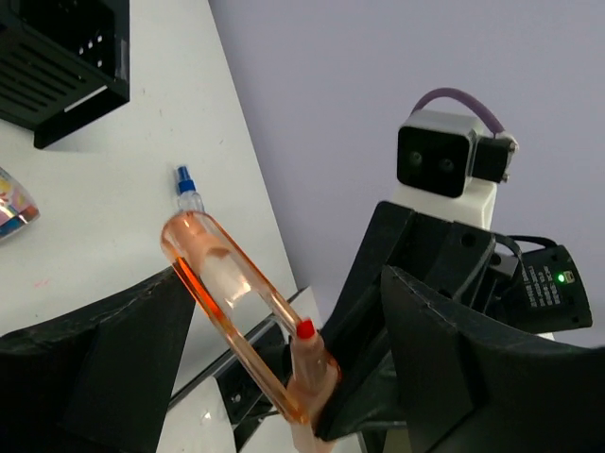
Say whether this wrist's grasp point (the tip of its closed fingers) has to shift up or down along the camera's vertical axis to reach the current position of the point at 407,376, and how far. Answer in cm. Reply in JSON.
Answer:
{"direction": "down", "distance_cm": 2.7}

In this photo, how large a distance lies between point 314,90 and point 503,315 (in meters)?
0.655

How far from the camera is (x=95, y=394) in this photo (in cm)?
7.8

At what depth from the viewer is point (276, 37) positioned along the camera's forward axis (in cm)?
79.5

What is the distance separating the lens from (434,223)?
19.7 cm

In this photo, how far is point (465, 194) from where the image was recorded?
8.41 inches

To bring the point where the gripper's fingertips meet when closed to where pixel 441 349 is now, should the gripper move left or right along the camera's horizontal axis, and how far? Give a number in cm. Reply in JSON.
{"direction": "right", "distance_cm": 3.7}

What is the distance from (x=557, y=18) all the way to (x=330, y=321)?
2.387 feet

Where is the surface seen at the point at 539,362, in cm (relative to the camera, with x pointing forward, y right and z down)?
(4.9, 3.1, 1.8)

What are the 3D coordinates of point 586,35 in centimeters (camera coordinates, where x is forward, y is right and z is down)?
(60.4, 46.6, -32.0)

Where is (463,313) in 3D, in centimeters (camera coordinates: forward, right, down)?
(9.2, 4.0, 2.1)

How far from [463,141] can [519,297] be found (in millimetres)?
115

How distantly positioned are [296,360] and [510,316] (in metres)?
0.181

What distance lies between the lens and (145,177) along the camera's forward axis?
0.492m

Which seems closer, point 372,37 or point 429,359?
point 429,359

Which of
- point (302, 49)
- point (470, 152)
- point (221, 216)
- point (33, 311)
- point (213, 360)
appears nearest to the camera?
point (470, 152)

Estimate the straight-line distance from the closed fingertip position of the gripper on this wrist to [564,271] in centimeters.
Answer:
19.1

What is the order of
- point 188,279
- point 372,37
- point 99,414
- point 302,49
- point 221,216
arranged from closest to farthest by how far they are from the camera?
point 99,414
point 188,279
point 221,216
point 372,37
point 302,49

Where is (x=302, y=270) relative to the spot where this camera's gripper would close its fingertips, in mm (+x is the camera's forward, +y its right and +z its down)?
(709, 7, 76)

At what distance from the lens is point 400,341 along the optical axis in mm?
118

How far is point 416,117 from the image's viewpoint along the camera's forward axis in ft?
0.697

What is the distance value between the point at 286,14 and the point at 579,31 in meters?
0.534

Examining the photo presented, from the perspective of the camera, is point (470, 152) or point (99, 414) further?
point (470, 152)

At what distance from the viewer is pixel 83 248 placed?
385 mm

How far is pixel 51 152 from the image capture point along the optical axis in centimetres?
38.0

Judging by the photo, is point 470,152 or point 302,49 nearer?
point 470,152

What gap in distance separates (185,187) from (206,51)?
1.160 feet
